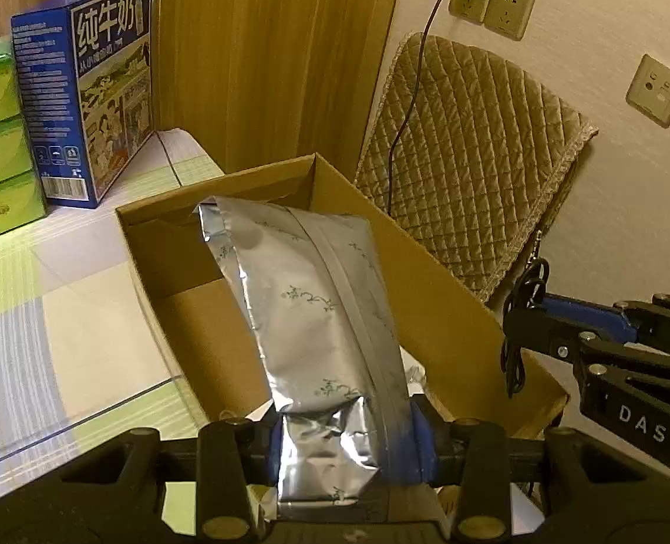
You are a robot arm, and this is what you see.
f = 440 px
Q1. The spot at pixel 253,81: more than 0.5 m from the lens or not? Answer in JSON.
A1. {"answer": true}

Q2. Is the gap between the camera and the spot at pixel 119,127 smaller than 0.4 m? Answer in JSON.
A2. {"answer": false}

Q3. Between the silver foil pouch seen at 305,322 and the checked tablecloth seen at 11,334, which is at greater depth? Answer in JSON.
A3. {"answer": "checked tablecloth"}

Q4. Looking at this photo, is the quilted chair seen at 481,169 or the open cardboard box seen at 457,298 farther from where the picture was taken? Answer in JSON.
A4. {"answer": "quilted chair"}

Q5. I need the actual distance from the quilted chair seen at 481,169 to the silver foil pouch seen at 305,322, not the on-screen one. Answer in metres. Answer in JSON.
A5. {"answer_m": 0.700}

